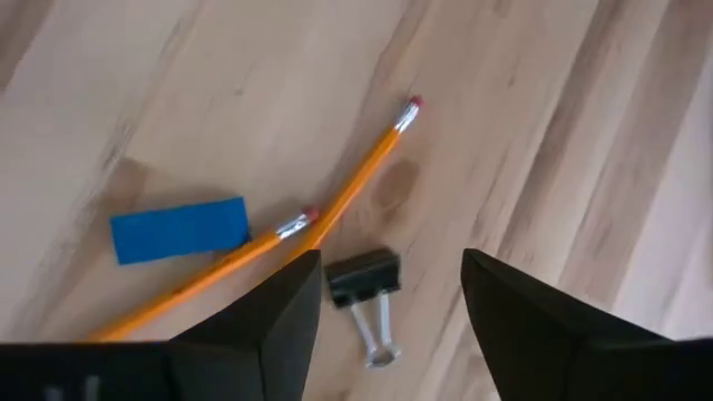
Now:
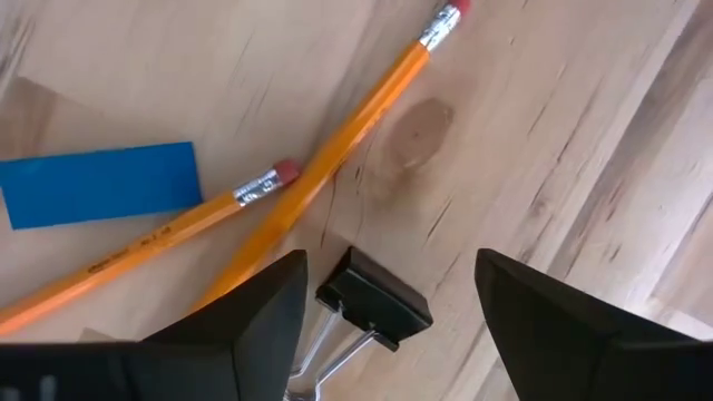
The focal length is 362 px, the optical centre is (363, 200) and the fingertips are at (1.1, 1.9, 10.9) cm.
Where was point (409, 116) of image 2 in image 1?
[389, 173]
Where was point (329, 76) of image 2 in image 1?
[335, 149]
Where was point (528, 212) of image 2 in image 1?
[472, 232]
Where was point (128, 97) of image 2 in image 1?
[199, 167]
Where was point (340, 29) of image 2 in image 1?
[342, 120]
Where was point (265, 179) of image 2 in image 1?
[297, 220]
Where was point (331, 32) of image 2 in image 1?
[336, 123]
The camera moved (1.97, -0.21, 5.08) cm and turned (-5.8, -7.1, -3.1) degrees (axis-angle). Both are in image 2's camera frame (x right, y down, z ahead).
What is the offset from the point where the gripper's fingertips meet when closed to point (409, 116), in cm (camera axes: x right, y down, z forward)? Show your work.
In image 1: (389, 173)
Lens distortion: small
With the camera's turn undone = (389, 173) rotated by (5.8, 7.1, 3.1) degrees = (438, 138)
Shift in x = 438 - 409 = 29 px
Pixels from centre = 438 - 363 = 75 px
Depth = (focal length * move right - pixels from centre * move ahead) / shift = (362 * 1.97 - 75 * 5.08) / 29 = (713.14 - 381) / 29 = 332.14 / 29 = 11.5 cm
Right of the camera = (x - centre x) * depth / focal length = (409 - 363) * 11.5 / 362 = 1.5 cm
Down from the camera = (y - centre y) * depth / focal length = (116 - 200) * 11.5 / 362 = -2.7 cm
From the fingertips = (right, down, depth) - fingertips = (1.5, -2.7, 11.5) - (1.1, 1.9, 10.9) = (0.4, -4.6, 0.6) cm
Would closing now pinch that exact spot? no
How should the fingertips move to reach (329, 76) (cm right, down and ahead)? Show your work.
In image 1: (335, 149)
Lens distortion: small
With the camera's turn undone = (335, 149) rotated by (5.8, 7.1, 3.1) degrees = (384, 111)
Shift in x = 384 - 329 = 55 px
Pixels from centre = 384 - 363 = 21 px
Depth = (focal length * move right - pixels from centre * move ahead) / shift = (362 * 1.97 - 21 * 5.08) / 55 = (713.14 - 106.68) / 55 = 606.46 / 55 = 11.0 cm
Right of the camera = (x - centre x) * depth / focal length = (329 - 363) * 11.0 / 362 = -1.0 cm
Down from the camera = (y - centre y) * depth / focal length = (76 - 200) * 11.0 / 362 = -3.8 cm
From the fingertips = (right, down, depth) - fingertips = (-1.0, -3.8, 11.0) - (1.1, 1.9, 10.9) = (-2.1, -5.7, 0.1) cm
Would closing now pinch that exact spot? no
